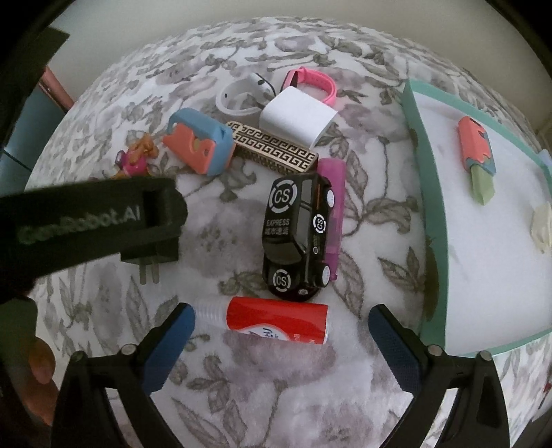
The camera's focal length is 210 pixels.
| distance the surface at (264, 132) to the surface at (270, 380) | 16.6 cm. |
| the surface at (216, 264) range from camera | 13.2 cm. |
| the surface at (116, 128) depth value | 19.3 cm. |
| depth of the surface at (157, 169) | 16.0 cm. |
